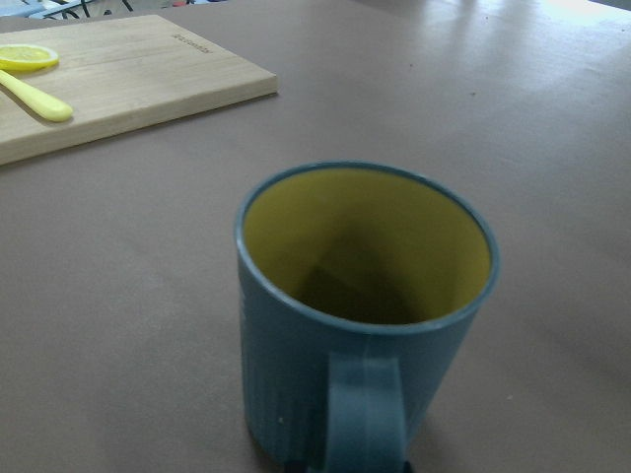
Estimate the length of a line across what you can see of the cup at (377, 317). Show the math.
Physical size: about 6.9 cm
Endpoints: (241, 317), (472, 317)
Apparent size = 472 - 241 = 231 px
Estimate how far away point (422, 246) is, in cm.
18.4
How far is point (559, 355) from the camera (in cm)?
23.7
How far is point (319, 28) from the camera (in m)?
0.652
